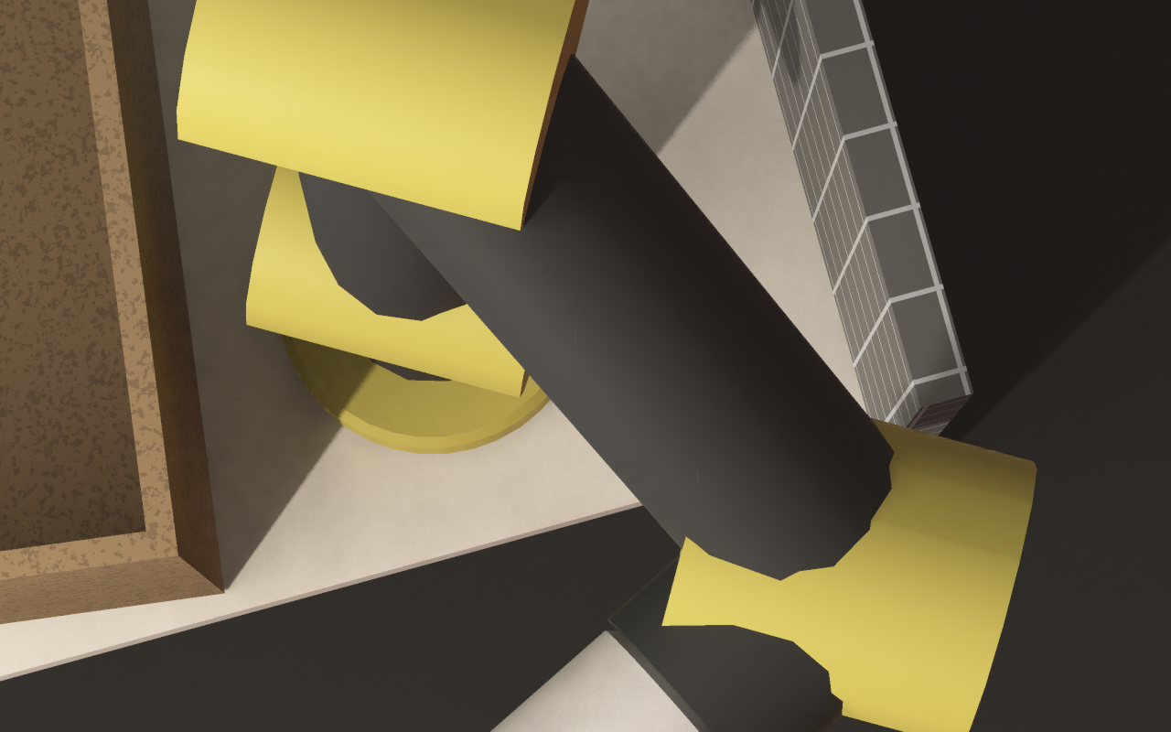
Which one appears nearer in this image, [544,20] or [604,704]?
[544,20]

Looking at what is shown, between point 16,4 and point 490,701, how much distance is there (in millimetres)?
895

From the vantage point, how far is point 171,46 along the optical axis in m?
1.87

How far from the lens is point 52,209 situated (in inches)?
72.97

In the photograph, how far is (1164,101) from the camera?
2.71 meters

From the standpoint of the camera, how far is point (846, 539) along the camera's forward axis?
1.42m

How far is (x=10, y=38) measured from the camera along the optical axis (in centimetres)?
186.1

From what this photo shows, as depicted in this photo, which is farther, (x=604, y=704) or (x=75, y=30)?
(x=75, y=30)

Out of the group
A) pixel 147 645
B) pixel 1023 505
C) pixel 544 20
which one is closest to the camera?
pixel 544 20

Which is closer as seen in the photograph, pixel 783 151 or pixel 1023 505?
pixel 1023 505

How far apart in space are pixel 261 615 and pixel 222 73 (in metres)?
1.41

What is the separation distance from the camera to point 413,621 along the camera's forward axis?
2.67 m

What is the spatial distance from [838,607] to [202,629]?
1.28 meters

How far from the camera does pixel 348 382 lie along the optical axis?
5.957ft

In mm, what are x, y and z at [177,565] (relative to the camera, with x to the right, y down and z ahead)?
(-151, 74, 1666)

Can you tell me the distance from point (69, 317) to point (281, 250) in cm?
25.3

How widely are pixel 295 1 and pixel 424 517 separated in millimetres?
588

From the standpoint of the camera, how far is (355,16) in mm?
1280

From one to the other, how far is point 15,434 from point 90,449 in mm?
31

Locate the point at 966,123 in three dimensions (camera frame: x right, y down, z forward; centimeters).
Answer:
(22.9, -14.5, 270.8)

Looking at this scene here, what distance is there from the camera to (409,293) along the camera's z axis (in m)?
1.57

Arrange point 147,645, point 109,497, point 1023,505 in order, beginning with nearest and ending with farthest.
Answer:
point 1023,505
point 109,497
point 147,645

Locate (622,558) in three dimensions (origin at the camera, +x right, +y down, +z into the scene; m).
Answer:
(0.022, 0.114, 2.678)
